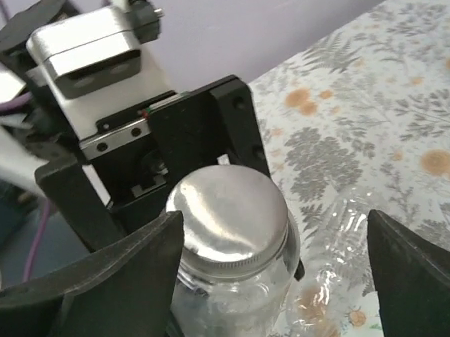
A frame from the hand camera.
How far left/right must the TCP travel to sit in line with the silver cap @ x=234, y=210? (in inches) I'd say 0.7 in to the left.
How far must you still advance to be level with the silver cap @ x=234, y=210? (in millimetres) It's 13 mm.
